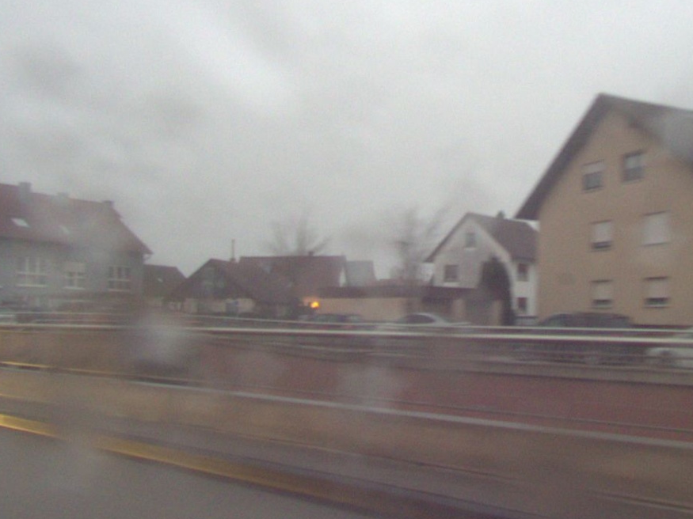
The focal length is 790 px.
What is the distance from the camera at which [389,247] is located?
24302 millimetres

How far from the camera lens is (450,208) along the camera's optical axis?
2380 cm

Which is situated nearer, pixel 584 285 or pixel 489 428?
pixel 489 428

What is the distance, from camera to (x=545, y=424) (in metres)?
14.9

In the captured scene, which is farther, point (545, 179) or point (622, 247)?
point (545, 179)

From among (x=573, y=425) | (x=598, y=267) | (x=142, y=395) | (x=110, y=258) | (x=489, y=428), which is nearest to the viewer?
(x=142, y=395)

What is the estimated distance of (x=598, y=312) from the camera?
35545mm

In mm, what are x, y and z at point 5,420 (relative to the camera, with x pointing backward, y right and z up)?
(-10039, -4136, -1922)

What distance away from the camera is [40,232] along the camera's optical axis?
60801 mm

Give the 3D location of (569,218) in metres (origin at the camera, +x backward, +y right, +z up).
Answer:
(-37.92, 10.97, 1.94)

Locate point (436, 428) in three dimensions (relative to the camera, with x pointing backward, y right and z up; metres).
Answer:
(-16.79, 1.97, -3.54)

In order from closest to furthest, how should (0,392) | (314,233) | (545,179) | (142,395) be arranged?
(142,395)
(0,392)
(314,233)
(545,179)

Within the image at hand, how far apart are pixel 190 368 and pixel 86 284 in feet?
193

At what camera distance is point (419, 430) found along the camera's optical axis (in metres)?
17.1

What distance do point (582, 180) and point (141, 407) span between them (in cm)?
3161

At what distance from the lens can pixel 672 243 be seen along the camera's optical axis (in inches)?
1237

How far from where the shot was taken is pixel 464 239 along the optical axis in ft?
218

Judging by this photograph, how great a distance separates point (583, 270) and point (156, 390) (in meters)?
30.6

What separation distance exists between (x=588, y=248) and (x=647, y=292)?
14.1 feet

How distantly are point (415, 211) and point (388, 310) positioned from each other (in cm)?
1310

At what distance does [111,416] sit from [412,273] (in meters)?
15.5

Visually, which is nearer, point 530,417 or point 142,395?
point 142,395

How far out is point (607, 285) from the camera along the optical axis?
1388 inches
